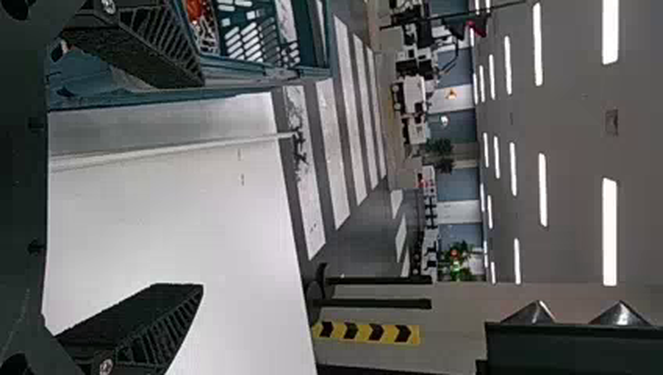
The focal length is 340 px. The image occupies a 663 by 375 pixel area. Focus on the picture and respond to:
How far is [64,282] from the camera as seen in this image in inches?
10.36

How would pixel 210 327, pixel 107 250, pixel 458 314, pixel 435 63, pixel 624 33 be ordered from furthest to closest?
pixel 435 63 > pixel 624 33 > pixel 458 314 > pixel 210 327 > pixel 107 250

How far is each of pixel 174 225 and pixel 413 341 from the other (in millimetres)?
2279

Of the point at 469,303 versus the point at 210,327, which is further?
the point at 469,303

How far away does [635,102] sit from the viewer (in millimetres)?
2949

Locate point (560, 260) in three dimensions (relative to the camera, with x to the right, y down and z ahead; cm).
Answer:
(352.4, 114.6, 517.7)

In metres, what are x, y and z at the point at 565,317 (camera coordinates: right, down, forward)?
(1.611, 0.913, 2.317)

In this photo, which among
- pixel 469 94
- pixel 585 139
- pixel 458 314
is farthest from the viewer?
pixel 469 94

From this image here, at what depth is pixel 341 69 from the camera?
156.71 inches

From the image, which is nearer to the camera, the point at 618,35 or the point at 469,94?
the point at 618,35

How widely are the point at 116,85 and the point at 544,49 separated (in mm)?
6373

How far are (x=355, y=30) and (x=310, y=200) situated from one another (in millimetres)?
3233

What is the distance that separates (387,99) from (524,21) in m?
2.790

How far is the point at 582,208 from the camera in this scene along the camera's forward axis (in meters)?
4.229

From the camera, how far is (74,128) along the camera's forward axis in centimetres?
28.1

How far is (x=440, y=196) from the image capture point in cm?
1324.7

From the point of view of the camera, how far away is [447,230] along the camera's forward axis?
43.307 feet

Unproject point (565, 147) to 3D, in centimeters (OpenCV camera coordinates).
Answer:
(324.3, -53.3, 466.9)

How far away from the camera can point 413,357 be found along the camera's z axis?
2.367 metres

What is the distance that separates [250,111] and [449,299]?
2.582 meters

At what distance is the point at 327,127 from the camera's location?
130.39 inches

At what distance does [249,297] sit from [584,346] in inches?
61.74

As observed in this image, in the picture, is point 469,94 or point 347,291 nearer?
point 347,291
